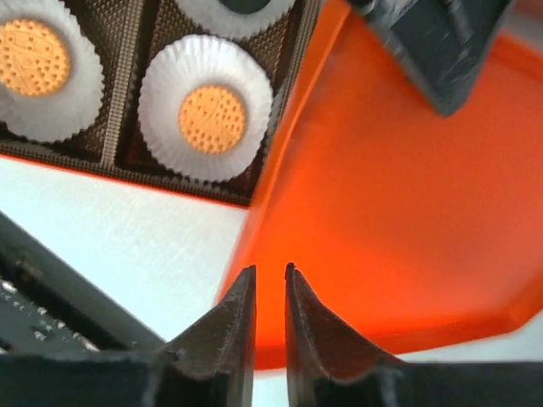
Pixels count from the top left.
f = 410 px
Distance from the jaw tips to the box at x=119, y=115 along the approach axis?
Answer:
13.7 cm forward.
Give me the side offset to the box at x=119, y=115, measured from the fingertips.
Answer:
Probably 9.6 cm left.
